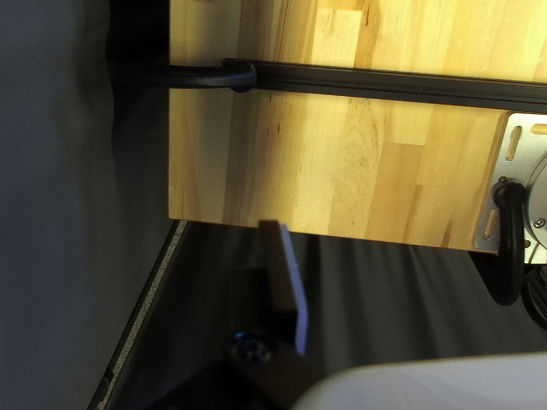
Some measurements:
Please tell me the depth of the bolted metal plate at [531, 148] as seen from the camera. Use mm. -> 496 millimeters
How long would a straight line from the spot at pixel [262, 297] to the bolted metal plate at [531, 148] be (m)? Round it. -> 0.43 meters
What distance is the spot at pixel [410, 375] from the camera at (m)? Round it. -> 0.08 meters
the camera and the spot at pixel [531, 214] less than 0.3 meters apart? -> nope
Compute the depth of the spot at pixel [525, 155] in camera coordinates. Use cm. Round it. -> 50 centimeters
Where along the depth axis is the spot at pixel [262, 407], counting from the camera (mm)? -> 94 millimeters
